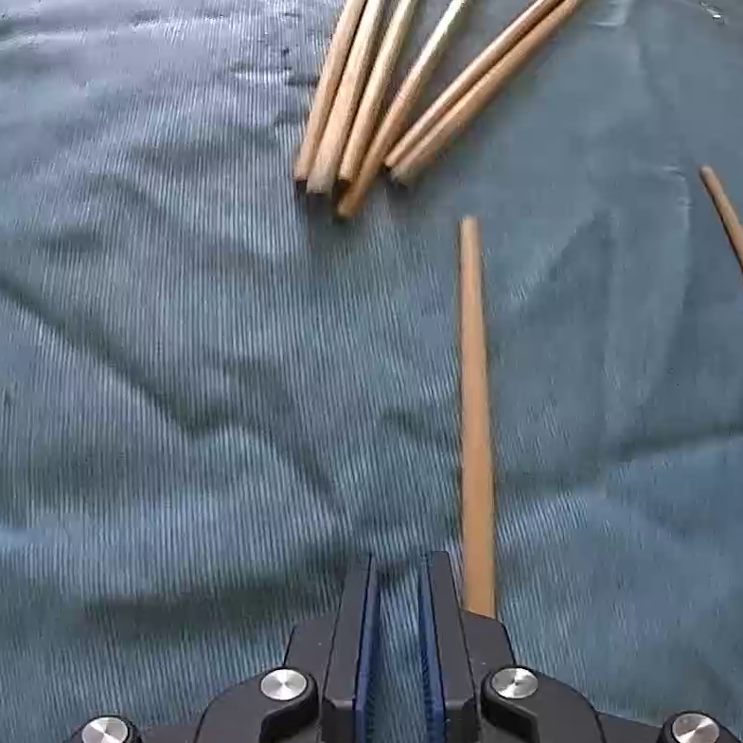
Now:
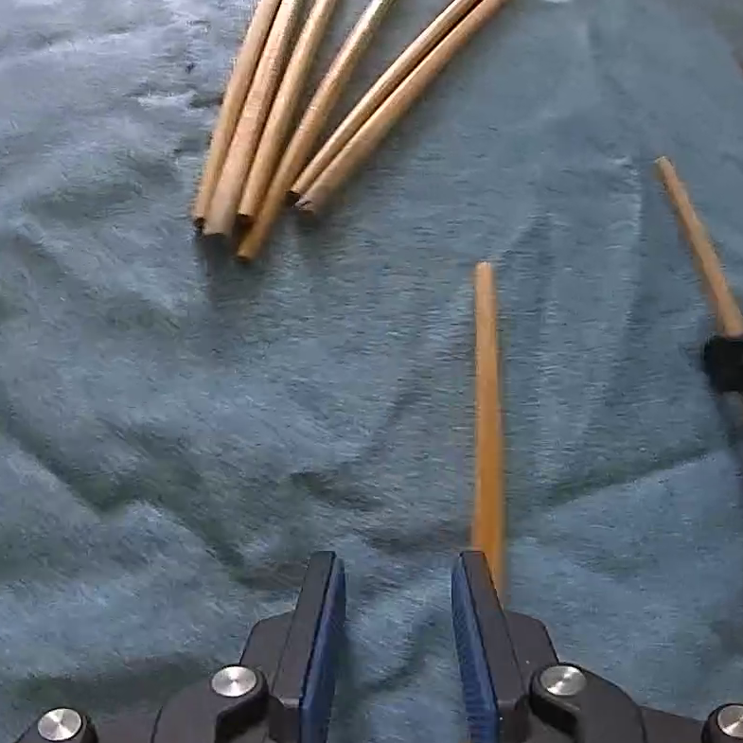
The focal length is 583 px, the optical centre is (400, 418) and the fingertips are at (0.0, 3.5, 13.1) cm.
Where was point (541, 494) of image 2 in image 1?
[609, 450]
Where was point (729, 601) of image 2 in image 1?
out of view
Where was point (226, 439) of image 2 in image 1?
[320, 374]
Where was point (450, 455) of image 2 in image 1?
[525, 406]
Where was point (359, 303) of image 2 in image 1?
[443, 265]
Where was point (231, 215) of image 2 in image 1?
[331, 178]
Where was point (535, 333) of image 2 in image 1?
[600, 305]
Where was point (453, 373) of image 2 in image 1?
[529, 333]
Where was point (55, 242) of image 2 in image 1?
[155, 189]
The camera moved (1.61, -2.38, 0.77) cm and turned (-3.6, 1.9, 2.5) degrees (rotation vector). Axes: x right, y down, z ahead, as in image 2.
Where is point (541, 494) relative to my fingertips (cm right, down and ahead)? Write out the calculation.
In image 1: (609, 450)
Lens distortion: small
Without the rotation = (609, 450) rotated by (3.6, -1.9, -2.5) degrees = (588, 405)
Disparity in y = 405 - 494 = -89 px
Pixels from centre = 405 - 418 = -13 px
Depth = (focal length × move down - pixels from centre × move ahead) / disparity = (583 × (-2.38) - (-13) × 0.77) / (-89) = (-1387.54 - (-10.01)) / (-89) = -1377.53 / (-89) = 15.5 cm
Right of the camera ≈ 3.9 cm
Down from the camera ≈ 2.1 cm
Offset = (right, down, depth) - fingertips = (3.9, 2.1, 15.5) - (0.0, 3.5, 13.1) = (3.9, -1.4, 2.4) cm
Between the fingers? no
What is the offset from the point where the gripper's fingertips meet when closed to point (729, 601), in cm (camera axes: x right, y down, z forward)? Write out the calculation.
In image 1: out of view, so can't triangulate
Depth by eye ≈ 15.6 cm
Right of the camera ≈ 10.4 cm
Down from the camera ≈ 5.8 cm
Offset = (right, down, depth) - fingertips = (10.4, 5.8, 15.6) - (0.0, 3.5, 13.1) = (10.4, 2.3, 2.5) cm
Between the fingers? no
